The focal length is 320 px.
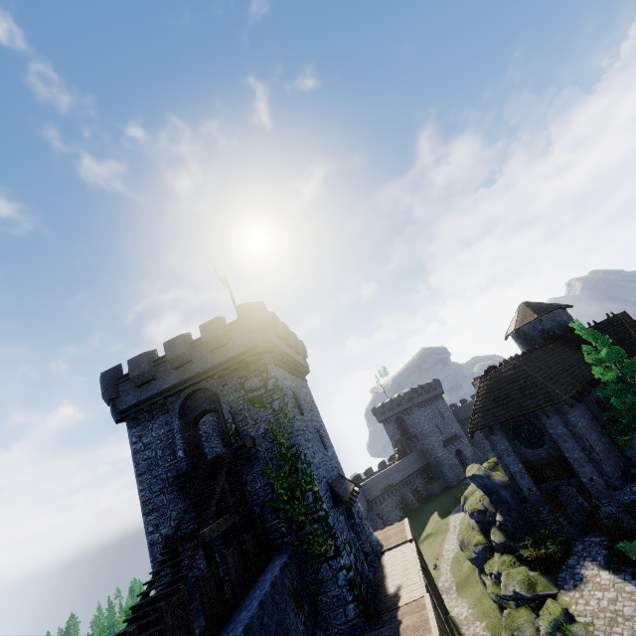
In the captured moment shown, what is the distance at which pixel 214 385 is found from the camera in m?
19.3

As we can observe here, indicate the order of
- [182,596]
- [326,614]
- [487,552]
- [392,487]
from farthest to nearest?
1. [392,487]
2. [487,552]
3. [326,614]
4. [182,596]

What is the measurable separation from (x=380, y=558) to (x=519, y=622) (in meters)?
7.82

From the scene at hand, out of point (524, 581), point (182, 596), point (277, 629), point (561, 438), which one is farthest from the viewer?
point (561, 438)

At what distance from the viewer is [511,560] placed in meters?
19.5

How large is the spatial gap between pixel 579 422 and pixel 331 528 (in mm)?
16208

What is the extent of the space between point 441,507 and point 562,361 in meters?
31.3

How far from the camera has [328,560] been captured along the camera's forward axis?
15.3 m

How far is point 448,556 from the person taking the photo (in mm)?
30281

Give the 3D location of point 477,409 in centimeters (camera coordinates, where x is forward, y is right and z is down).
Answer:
(2400, 1204, 694)

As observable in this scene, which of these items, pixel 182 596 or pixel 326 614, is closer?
pixel 182 596

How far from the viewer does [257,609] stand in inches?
397

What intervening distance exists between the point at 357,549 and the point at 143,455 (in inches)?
530

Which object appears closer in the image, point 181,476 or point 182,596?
point 182,596

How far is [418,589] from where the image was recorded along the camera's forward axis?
15383 millimetres

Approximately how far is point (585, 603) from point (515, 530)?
5680 mm

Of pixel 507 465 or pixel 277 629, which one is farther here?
pixel 507 465

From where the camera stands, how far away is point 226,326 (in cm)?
1991

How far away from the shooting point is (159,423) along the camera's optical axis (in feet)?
63.1

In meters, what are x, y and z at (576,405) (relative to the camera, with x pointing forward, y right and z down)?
(20.42, 16.62, 5.65)

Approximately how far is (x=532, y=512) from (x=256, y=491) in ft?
59.8

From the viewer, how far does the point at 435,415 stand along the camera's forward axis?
202 ft

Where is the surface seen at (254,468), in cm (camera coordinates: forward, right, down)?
(1731, -344, 820)
